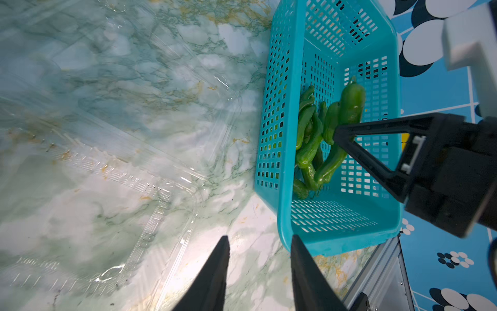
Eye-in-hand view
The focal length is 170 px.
Relative to the jaws and in their own frame, the teal basket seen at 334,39 is 15 cm right, 11 cm up and 33 cm forward.
Centering the claw on the slender pepper seen at 306,114 means moving it 7 cm right and 1 cm up.
Relative to the gripper, the green pepper seen at 304,156 is on the right.
Along the camera's viewing axis, the slender pepper seen at 306,114 is 26 cm out.
The green pepper seen at 304,156 sits 24 cm from the camera.
